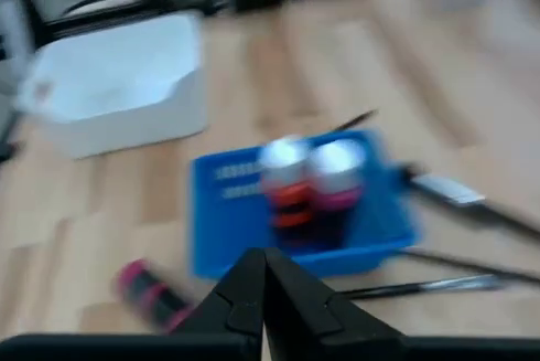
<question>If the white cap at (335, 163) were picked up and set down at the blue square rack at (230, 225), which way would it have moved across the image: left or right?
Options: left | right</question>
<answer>left</answer>
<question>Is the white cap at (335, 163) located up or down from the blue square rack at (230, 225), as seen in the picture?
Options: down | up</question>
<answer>up</answer>
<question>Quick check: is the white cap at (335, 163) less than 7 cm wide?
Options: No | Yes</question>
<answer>Yes</answer>
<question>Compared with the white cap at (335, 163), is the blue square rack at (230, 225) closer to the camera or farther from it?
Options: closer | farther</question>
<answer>farther</answer>
